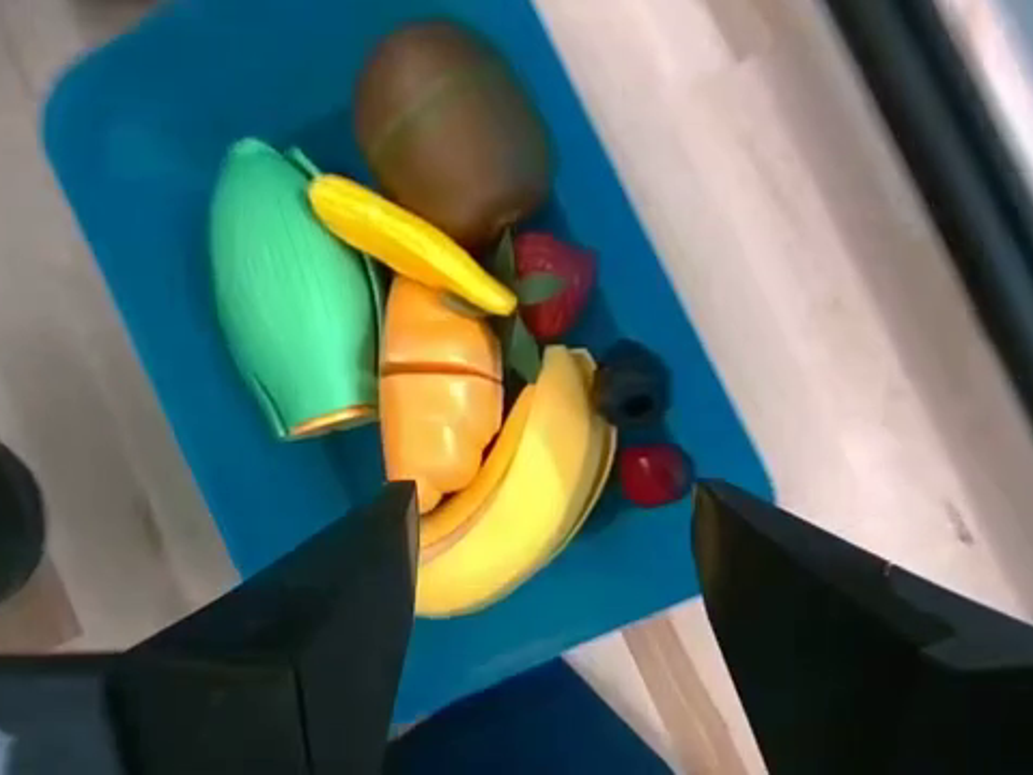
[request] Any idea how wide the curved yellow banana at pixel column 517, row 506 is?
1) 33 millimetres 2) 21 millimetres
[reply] 1)
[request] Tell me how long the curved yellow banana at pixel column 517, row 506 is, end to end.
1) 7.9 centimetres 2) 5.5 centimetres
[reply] 1)
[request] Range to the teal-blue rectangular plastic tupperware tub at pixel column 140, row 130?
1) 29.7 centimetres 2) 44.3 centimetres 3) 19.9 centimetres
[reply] 3)
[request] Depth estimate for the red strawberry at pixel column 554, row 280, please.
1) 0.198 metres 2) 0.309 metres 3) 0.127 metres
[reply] 1)
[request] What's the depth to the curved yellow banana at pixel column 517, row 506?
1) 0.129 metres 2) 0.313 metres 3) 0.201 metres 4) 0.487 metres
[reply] 3)
